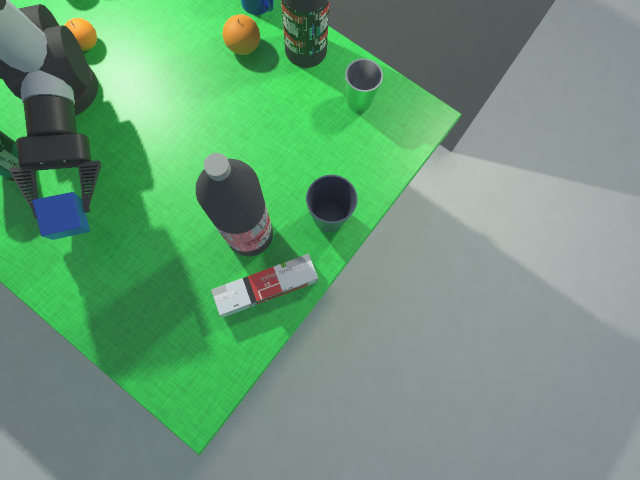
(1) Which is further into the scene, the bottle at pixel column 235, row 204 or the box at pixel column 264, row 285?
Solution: The box.
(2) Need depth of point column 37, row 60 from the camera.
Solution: About 717 mm.
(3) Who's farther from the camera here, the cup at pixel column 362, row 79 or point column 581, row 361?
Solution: Point column 581, row 361.
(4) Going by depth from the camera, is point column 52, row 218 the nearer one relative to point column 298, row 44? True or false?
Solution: True.
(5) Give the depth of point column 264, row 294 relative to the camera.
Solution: About 780 mm.
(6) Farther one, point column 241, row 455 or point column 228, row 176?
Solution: Point column 241, row 455.
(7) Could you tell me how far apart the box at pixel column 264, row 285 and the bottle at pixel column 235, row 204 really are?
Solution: About 227 mm.
